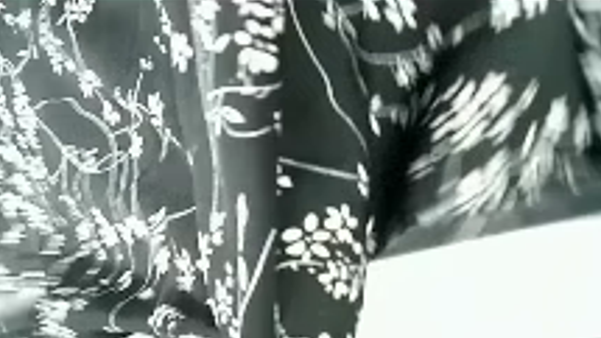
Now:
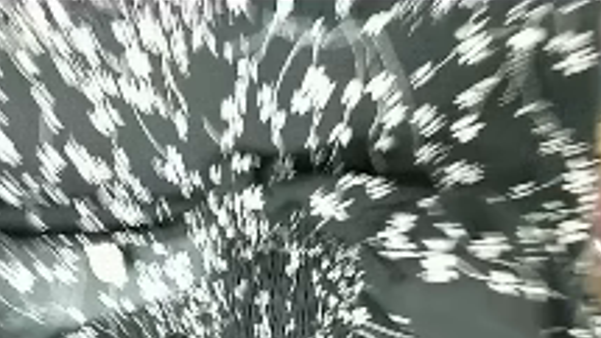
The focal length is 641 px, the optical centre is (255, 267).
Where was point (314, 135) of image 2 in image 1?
out of view
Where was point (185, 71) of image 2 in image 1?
out of view
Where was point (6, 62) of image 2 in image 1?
out of view
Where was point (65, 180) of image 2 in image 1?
out of view
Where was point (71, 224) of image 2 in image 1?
out of view
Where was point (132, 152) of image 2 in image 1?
out of view
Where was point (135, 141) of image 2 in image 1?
out of view
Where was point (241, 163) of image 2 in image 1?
out of view
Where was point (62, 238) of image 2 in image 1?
out of view
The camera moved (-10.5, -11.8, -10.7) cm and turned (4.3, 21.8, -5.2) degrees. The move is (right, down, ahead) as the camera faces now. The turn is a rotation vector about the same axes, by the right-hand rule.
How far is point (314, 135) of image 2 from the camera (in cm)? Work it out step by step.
Match in image 1: out of view, so can't triangulate
Estimated depth ~ 26.9 cm
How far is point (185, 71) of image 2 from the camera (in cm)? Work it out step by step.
Match in image 1: out of view, so can't triangulate
Estimated depth ~ 27.0 cm
